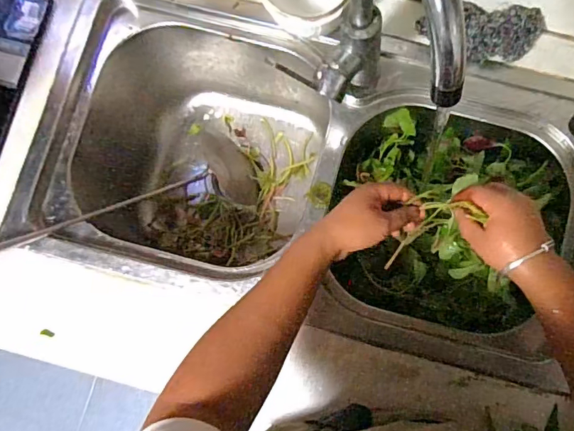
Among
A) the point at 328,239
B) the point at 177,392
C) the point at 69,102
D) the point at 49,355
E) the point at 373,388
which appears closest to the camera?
the point at 177,392

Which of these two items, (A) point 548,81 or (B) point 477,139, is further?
(B) point 477,139

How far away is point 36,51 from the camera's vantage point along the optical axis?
2.228ft

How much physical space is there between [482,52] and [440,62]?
0.322 metres

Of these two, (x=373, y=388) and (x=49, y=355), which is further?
(x=49, y=355)

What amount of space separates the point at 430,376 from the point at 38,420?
127.7 centimetres

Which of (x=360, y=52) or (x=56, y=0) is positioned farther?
(x=56, y=0)

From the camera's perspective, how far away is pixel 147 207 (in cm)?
79.2

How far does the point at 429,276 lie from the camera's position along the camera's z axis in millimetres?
593

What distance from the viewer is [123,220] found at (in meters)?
0.767

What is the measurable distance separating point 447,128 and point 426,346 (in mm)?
306

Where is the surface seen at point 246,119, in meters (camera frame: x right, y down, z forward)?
(-0.058, -0.156, 0.819)

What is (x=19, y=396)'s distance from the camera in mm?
1416

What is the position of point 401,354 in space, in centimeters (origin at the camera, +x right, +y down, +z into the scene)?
(13.9, 16.8, 52.4)

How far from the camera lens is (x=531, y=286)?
1.285ft

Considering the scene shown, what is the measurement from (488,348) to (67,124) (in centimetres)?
60.6

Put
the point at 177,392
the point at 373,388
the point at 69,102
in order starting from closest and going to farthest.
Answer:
1. the point at 177,392
2. the point at 373,388
3. the point at 69,102

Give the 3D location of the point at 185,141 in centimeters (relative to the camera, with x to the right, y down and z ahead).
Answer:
(-15.9, -11.8, 83.0)

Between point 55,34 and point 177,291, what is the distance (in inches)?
14.64

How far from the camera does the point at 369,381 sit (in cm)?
52.4

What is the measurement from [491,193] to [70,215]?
53.5 centimetres

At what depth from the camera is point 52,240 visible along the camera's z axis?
24.72 inches

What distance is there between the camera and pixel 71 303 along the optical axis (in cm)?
61.1
